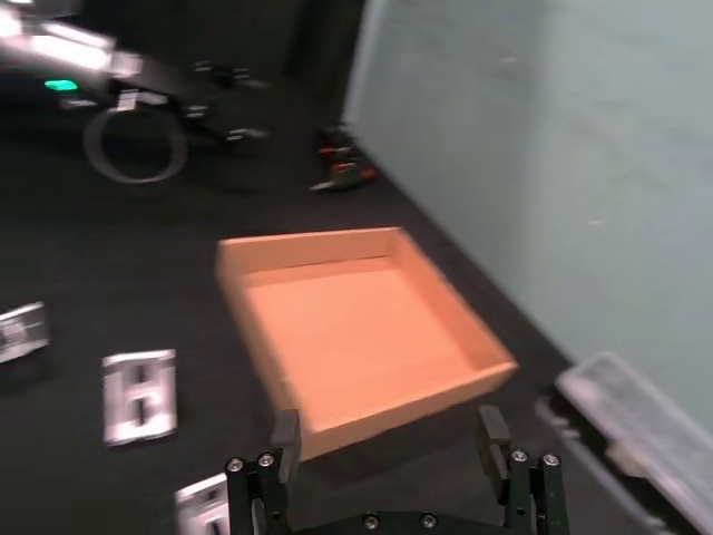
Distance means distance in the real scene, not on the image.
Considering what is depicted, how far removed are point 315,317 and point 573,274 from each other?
539 millimetres

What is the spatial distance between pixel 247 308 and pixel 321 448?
0.126m

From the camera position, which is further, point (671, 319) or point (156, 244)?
point (671, 319)

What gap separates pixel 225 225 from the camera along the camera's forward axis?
47.7 cm

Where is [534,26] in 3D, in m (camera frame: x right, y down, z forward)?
(0.314, -0.425, 0.763)

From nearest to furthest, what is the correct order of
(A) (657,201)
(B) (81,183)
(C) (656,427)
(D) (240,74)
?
1. (C) (656,427)
2. (B) (81,183)
3. (D) (240,74)
4. (A) (657,201)

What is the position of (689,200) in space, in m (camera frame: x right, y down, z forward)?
(0.462, -0.095, 0.602)

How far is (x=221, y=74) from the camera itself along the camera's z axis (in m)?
0.475

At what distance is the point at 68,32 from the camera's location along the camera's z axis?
38.2 centimetres

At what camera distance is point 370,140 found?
120.3 centimetres

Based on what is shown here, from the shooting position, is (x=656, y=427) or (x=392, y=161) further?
(x=392, y=161)

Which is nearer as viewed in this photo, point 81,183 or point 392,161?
point 81,183

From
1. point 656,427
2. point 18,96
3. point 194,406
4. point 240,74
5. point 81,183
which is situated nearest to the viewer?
point 194,406

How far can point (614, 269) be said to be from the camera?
69.7 centimetres

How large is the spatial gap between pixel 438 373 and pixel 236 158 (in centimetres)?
39.1

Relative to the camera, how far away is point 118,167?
49.4cm

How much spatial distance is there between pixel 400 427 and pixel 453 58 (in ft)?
2.719

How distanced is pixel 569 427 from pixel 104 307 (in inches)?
16.03

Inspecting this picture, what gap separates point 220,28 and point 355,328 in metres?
0.764

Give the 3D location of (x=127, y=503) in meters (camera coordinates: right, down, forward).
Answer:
(-0.131, 0.135, 0.251)

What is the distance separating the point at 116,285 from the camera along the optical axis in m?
0.368

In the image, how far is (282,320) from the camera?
39.6 cm

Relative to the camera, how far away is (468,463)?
34.4cm
